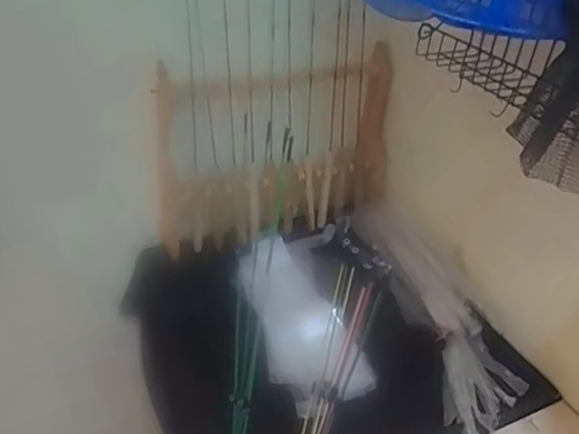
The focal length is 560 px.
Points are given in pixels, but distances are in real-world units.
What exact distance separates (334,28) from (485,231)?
19.62 inches

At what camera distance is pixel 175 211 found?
1.108 metres

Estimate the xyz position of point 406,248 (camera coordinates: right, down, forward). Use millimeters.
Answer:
(225, 61, 1069)

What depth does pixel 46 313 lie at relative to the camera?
1.197m

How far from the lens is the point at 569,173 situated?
526mm

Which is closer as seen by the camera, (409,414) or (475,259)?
(409,414)

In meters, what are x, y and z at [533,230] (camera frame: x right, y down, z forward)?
(0.406, 0.023, 0.925)

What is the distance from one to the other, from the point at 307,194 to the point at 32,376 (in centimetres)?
77.8

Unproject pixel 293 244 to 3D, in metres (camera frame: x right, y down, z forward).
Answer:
(0.008, 0.056, 1.141)

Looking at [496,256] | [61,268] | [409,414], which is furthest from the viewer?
[61,268]

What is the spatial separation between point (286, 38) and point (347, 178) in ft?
1.072

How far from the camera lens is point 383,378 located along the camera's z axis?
0.866m

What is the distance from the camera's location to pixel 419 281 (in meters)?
1.044

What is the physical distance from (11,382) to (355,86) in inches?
40.86

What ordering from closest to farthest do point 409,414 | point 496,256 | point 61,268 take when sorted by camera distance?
1. point 409,414
2. point 496,256
3. point 61,268

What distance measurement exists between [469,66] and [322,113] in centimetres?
38.1

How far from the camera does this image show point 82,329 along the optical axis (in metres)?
1.270

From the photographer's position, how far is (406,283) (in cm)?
105.5

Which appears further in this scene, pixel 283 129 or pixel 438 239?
pixel 283 129

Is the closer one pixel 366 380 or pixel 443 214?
pixel 366 380

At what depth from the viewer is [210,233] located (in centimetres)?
116.2

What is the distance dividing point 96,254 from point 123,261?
72 mm

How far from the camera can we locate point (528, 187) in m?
0.931
